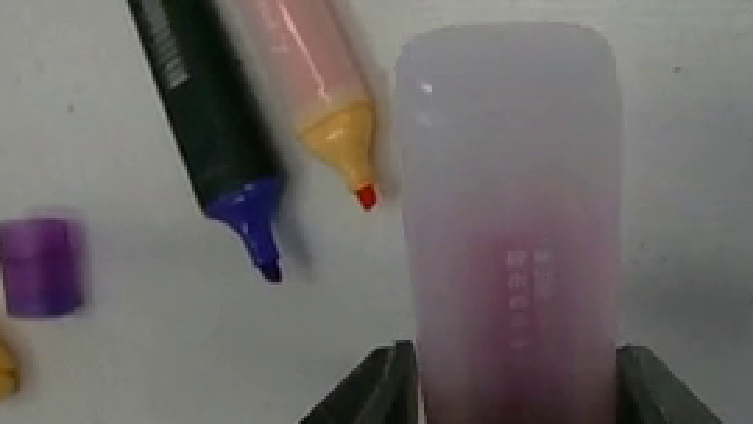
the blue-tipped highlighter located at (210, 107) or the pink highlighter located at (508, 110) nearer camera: the pink highlighter
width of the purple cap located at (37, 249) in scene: 2.4 cm
